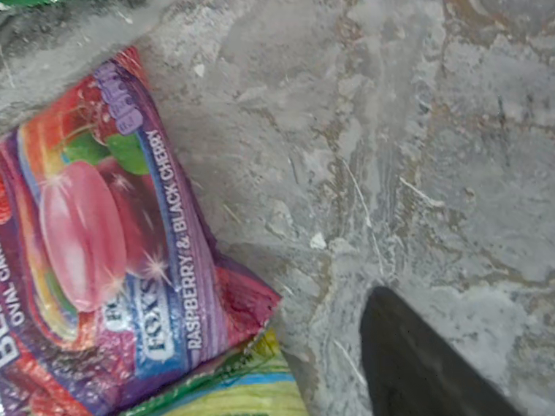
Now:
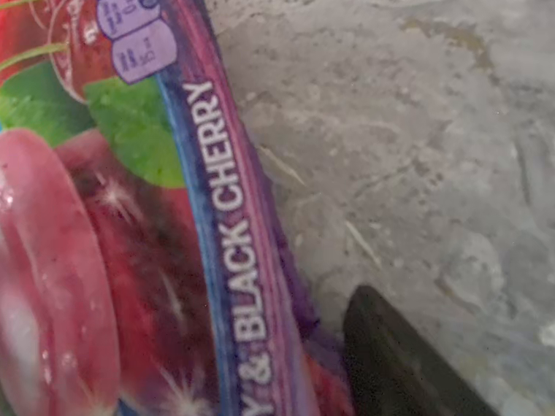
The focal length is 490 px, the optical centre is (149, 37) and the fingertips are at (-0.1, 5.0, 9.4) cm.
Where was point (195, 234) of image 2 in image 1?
[154, 191]
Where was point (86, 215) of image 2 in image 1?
[108, 190]
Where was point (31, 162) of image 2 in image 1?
[83, 172]
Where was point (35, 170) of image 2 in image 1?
[85, 175]
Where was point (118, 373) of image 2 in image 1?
[125, 259]
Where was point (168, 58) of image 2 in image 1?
[139, 123]
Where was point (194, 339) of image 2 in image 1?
[158, 234]
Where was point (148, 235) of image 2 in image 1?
[135, 194]
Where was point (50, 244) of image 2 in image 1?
[90, 206]
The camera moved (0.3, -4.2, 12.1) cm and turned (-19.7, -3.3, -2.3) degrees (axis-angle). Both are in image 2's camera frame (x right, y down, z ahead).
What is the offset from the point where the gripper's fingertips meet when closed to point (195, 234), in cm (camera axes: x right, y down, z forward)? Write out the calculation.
Same point in image 1: (154, 191)
Lens distortion: small
Corrected for the turn = (154, 191) rotated by (19.7, 3.3, 2.3) degrees = (179, 18)
Shift in y = 18 - 234 = -216 px
Pixels from centre = 18 - 37 = -19 px
Depth = (focal length × move down - pixels from centre × move ahead) / shift = (490 × (-4.2) - (-19) × 12.1) / (-216) = (-2058 - (-229.9)) / (-216) = -1828.1 / (-216) = 8.5 cm
Right of the camera ≈ 0.8 cm
Down from the camera ≈ 3.2 cm
Offset = (right, down, depth) - fingertips = (0.8, 3.2, 8.5) - (-0.1, 5.0, 9.4) = (0.9, -1.8, -0.9) cm
Between the fingers? no
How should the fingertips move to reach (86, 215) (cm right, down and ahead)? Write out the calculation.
Same point in image 1: (108, 190)
Lens distortion: small
Corrected for the turn = (108, 190) rotated by (19.7, 3.3, 2.3) degrees = (135, 15)
Shift in y = 15 - 215 = -200 px
Pixels from centre = 15 - 37 = -22 px
Depth = (focal length × move down - pixels from centre × move ahead) / shift = (490 × (-4.2) - (-22) × 12.1) / (-200) = (-2058 - (-266.2)) / (-200) = -1791.8 / (-200) = 9.0 cm
Right of the camera ≈ -1.1 cm
Down from the camera ≈ 3.1 cm
Offset = (right, down, depth) - fingertips = (-1.1, 3.1, 9.0) - (-0.1, 5.0, 9.4) = (-1.0, -1.9, -0.4) cm
Between the fingers? no
